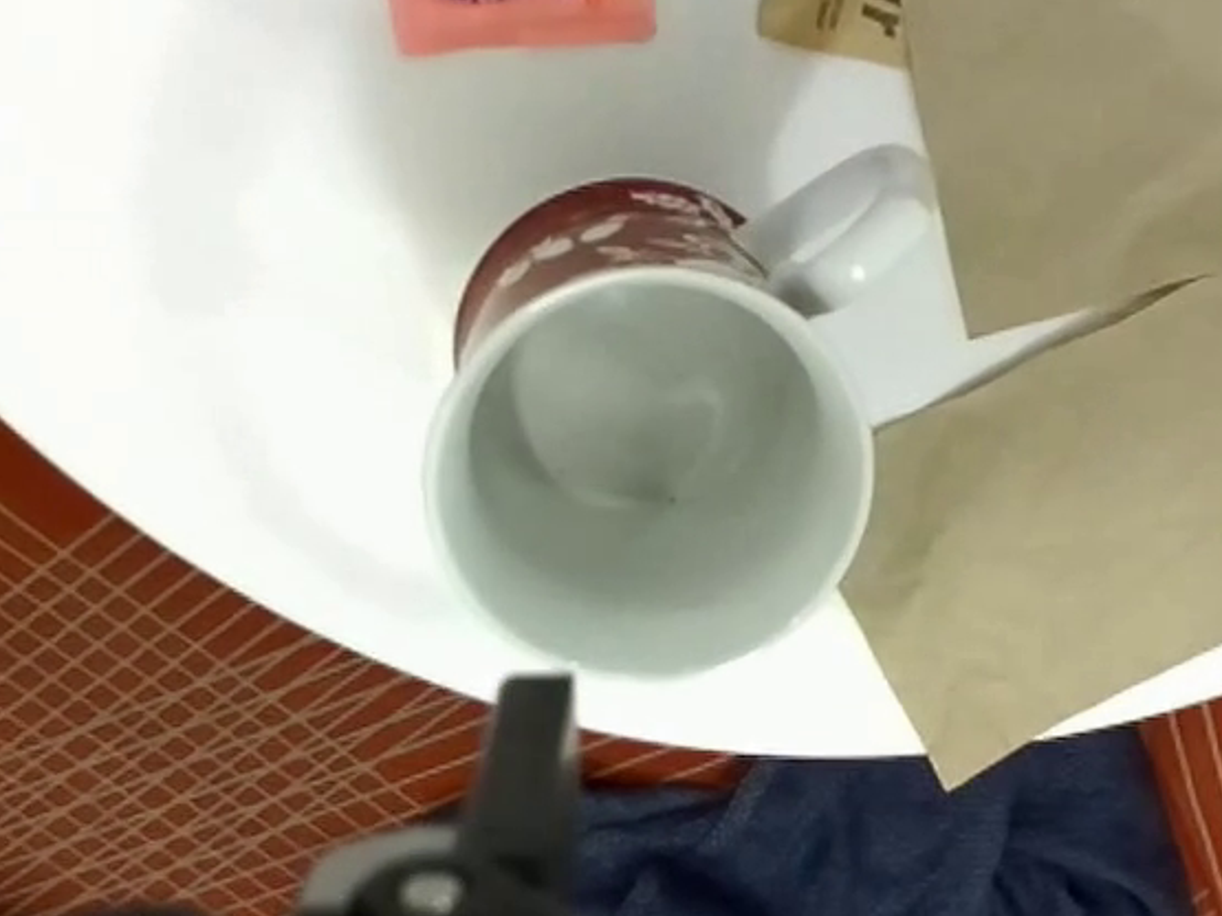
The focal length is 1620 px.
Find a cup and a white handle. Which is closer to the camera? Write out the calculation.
Cup: at (657, 439), depth ≈ 43.2 cm
White handle: at (853, 223), depth ≈ 38.7 cm
Compare the depths: 38.7 < 43.2
Closer: white handle
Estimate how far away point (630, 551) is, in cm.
42.3
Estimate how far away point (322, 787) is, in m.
0.770
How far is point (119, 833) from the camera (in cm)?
77.3
